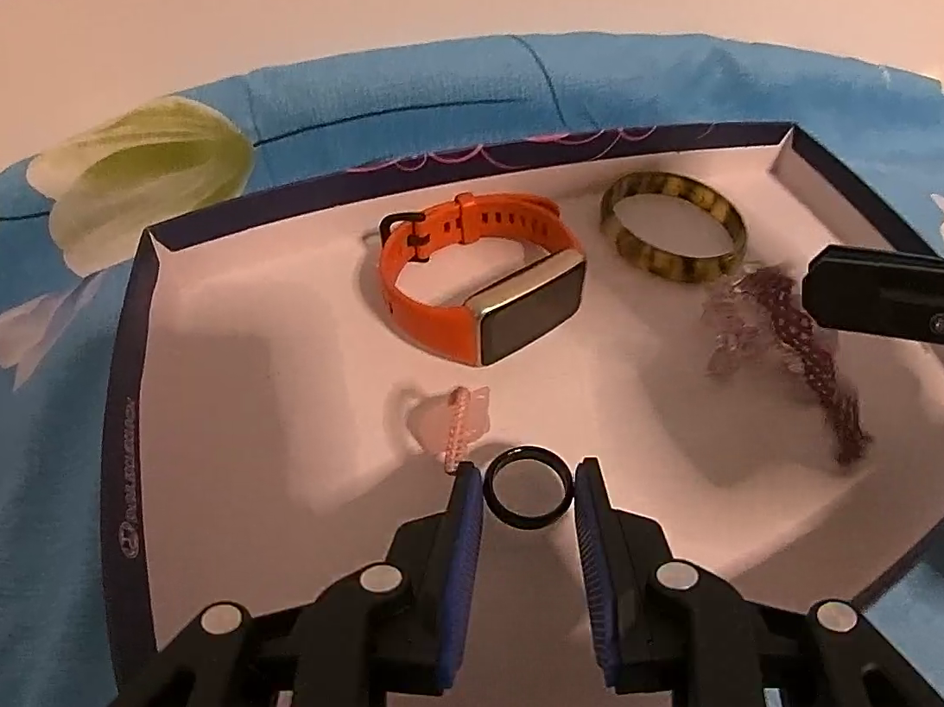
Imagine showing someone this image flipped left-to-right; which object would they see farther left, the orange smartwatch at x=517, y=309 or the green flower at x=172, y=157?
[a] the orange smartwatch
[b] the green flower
[a] the orange smartwatch
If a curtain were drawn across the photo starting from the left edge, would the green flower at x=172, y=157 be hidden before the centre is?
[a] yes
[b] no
[a] yes
